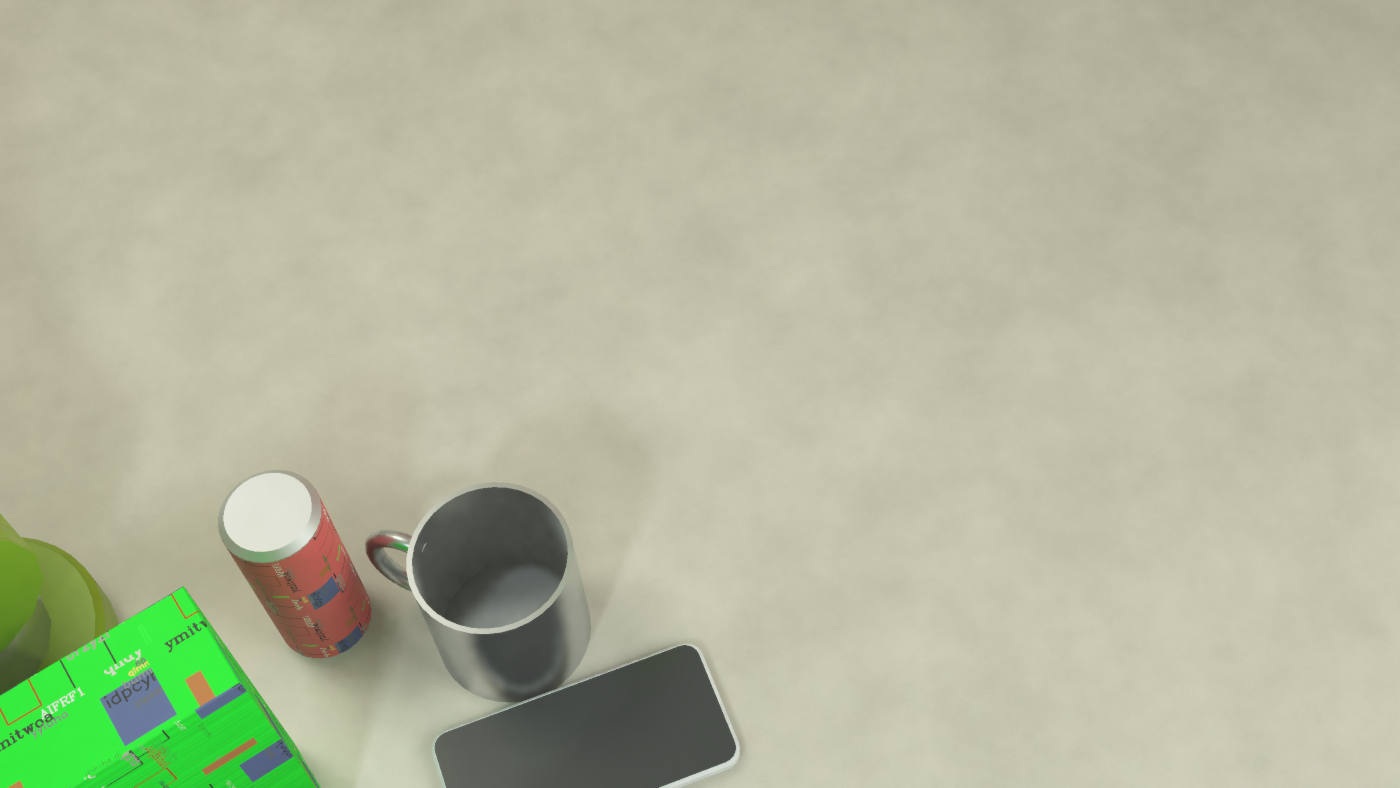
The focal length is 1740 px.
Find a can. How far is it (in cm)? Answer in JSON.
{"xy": [295, 562], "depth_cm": 88.1}
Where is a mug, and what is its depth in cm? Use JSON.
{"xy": [495, 583], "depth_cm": 100.0}
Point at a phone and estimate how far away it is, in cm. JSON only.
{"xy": [600, 732], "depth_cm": 94.6}
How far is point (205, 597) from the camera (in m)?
1.007
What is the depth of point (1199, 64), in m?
1.183
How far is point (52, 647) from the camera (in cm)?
95.7
